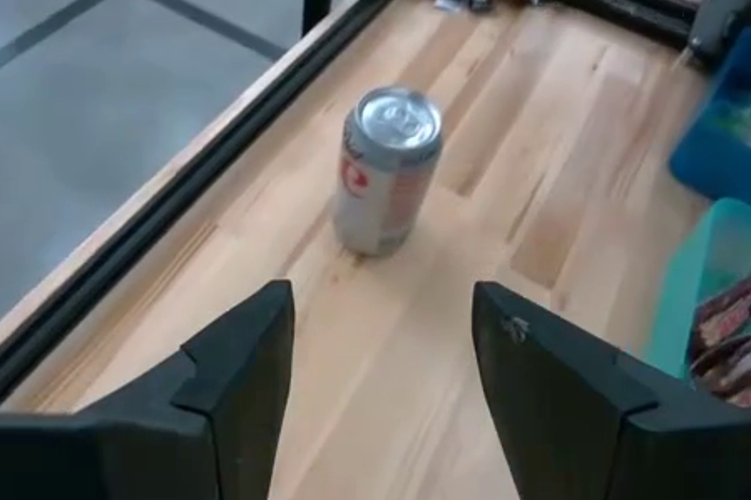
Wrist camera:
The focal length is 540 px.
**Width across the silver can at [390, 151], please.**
5.8 cm

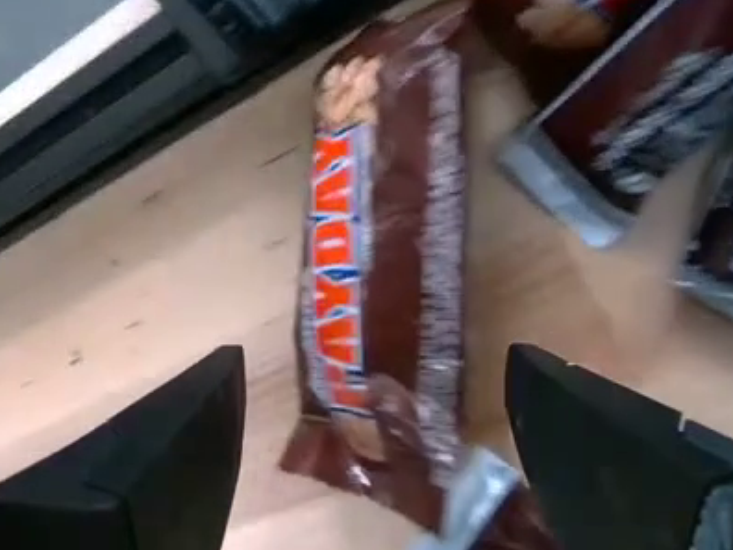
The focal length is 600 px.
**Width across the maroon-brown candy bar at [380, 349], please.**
3.2 cm

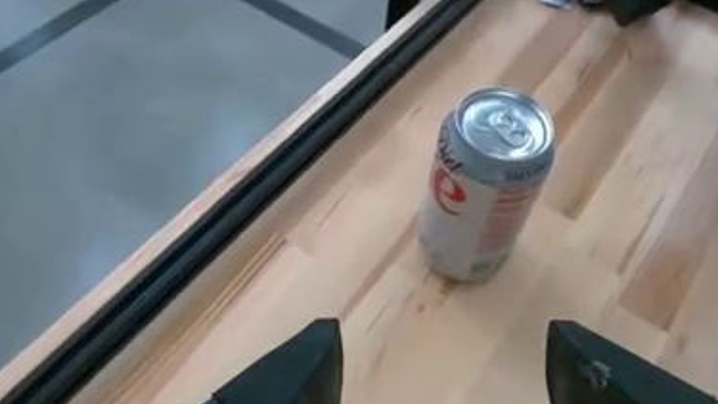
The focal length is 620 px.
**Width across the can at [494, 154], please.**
6.1 cm

